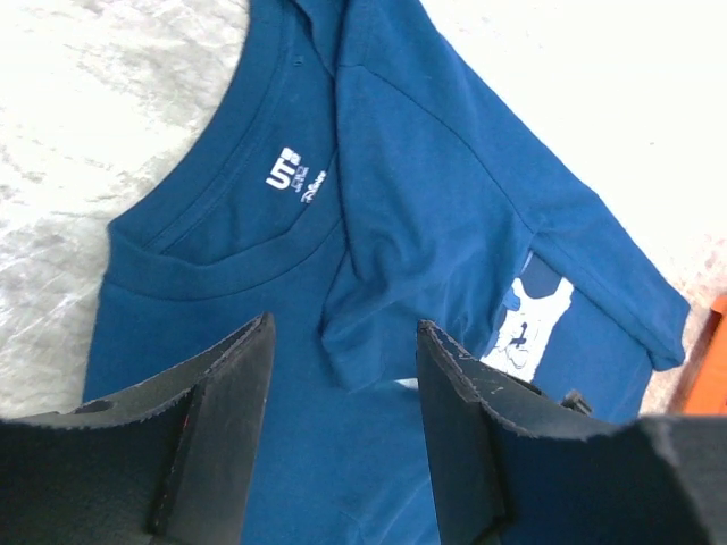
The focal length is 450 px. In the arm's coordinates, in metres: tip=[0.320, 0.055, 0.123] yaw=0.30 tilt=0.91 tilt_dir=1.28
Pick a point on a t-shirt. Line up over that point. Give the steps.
T-shirt: pixel (359, 195)
Spot straight below the gripper: (234, 280)
Error right in the picture: about 0.073 m
Error up in the picture: about 0.046 m
Picture right, in the arm's axes = (cos(yaw), sin(yaw)) = (cos(0.30), sin(0.30)) = (0.955, 0.296)
Picture up, in the arm's axes = (-sin(yaw), cos(yaw)) = (-0.296, 0.955)
Move = error right * picture right + error up * picture up = 0.073 * (0.955, 0.296) + 0.046 * (-0.296, 0.955) = (0.056, 0.066) m
New position = tip + move = (0.320, 0.055) + (0.056, 0.066) = (0.376, 0.121) m
Length of the move = sqrt(0.056^2 + 0.066^2) = 0.087 m
Lined up before moving (within 0.02 m)? 0.087 >= 0.02, so no
